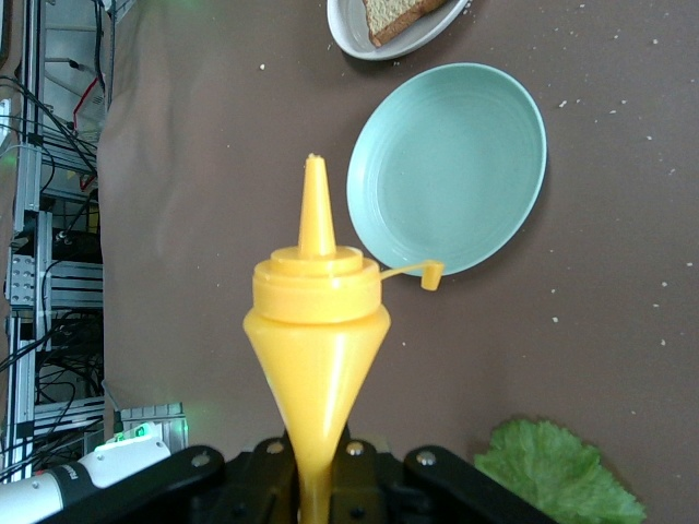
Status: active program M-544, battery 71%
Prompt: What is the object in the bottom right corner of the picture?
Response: It is a ruffled green leaf that looks like lettuce.

Prompt: Find the distance between the bottle at pixel (x=317, y=317) and the camera. [inches]
Response: 4.4 inches.

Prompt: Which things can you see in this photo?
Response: I can see a yellow squeeze bottle, a light teal plate, a white plate with a piece of bread, a green leaf, a brown surface with crumbs, a black gripper, and metal framing with cables.

Prompt: Can you tell how far the surface at (x=517, y=210) is from the camera? [inches]
Response: 13.7 inches.

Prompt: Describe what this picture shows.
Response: A black gripper holds a yellow squeeze bottle over a brown, crumb-strewn surface with a teal plate, some bread on a white plate and a green leaf, while metal framing and cables run along the left side.

Prompt: If you measured from the camera, would the leaf at pixel (x=557, y=484) or the surface at (x=267, y=246) be closer?
Response: The leaf at pixel (x=557, y=484).

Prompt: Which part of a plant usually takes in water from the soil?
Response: The roots usually take in water from the soil.

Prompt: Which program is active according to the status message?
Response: The active program is M-544.

